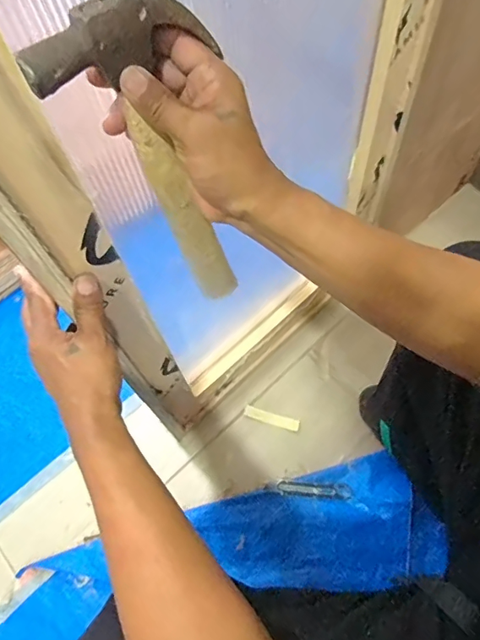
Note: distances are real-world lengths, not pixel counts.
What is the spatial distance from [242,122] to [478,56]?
748mm

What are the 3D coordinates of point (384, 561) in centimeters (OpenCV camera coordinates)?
(24.7, 41.3, 79.4)

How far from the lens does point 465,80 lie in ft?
2.870

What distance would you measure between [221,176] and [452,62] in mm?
740

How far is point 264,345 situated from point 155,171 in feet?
2.030

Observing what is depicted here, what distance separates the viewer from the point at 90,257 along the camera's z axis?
424 mm

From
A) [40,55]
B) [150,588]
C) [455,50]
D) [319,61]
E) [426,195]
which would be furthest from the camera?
[426,195]

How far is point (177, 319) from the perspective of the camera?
1.009 meters

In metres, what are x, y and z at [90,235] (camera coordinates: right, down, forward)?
(-0.129, -0.073, 0.408)

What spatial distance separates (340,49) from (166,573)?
66.9 cm

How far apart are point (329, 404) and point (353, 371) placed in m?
0.083

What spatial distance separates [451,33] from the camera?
2.546 feet

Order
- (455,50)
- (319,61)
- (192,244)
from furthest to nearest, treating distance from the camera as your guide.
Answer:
1. (455,50)
2. (319,61)
3. (192,244)

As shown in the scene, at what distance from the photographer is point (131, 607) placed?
31.7cm

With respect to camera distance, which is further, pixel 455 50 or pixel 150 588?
pixel 455 50

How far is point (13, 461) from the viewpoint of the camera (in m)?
0.931

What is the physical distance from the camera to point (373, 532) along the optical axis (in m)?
0.814

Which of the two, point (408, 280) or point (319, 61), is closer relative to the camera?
point (408, 280)

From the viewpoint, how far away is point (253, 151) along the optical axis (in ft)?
1.052

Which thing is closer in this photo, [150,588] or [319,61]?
[150,588]

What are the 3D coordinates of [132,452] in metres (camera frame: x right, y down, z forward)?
(-0.088, 0.109, 0.384)

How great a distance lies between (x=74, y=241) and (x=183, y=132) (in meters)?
0.148

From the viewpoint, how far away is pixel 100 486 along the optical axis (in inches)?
14.19
